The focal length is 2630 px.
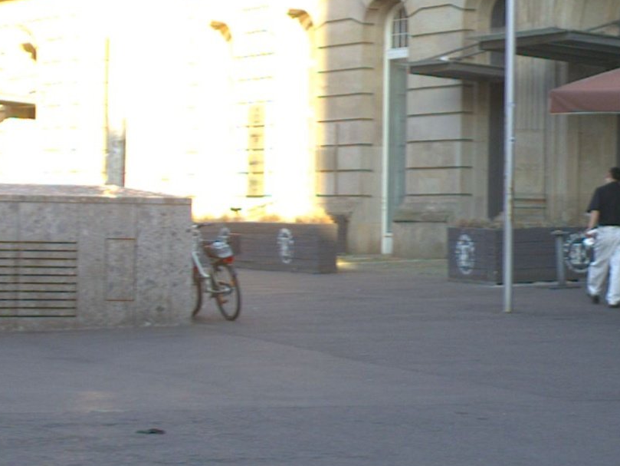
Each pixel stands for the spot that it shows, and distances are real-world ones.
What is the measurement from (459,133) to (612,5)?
614 centimetres

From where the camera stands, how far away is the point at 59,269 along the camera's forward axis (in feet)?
85.9

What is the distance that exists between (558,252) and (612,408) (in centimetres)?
1600

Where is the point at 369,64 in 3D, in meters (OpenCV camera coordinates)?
(1.11, -3.09, 48.63)

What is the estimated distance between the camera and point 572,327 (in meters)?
26.3

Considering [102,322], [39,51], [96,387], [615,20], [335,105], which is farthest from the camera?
[39,51]

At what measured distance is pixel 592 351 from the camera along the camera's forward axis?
23755 mm

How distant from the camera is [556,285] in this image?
33.1 metres

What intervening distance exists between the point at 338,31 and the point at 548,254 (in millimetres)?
17280

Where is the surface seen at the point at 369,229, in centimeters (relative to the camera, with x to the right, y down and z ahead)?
(108, -5, 4787)

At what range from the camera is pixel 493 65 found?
42949 mm

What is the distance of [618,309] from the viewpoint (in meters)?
28.6

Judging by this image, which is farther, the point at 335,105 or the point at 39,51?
the point at 39,51

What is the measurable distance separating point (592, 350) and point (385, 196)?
2422 cm

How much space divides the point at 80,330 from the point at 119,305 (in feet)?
2.47

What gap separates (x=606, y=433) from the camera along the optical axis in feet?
56.0

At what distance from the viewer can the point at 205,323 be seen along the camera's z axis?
86.9ft

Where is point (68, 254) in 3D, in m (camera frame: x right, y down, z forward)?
(-2.40, 0.21, 26.25)

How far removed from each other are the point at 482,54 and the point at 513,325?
16524 millimetres

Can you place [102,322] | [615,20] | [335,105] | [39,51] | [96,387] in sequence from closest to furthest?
[96,387], [102,322], [615,20], [335,105], [39,51]

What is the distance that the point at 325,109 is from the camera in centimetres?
5153

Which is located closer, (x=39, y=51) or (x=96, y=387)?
(x=96, y=387)

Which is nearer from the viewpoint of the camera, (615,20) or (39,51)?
(615,20)
